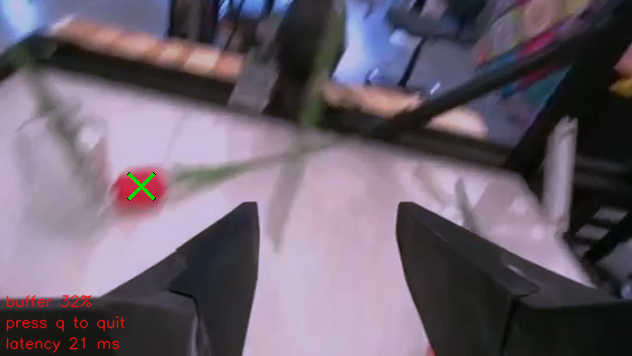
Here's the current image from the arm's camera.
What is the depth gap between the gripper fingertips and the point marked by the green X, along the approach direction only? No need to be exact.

23 centimeters

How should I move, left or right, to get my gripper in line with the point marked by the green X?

left

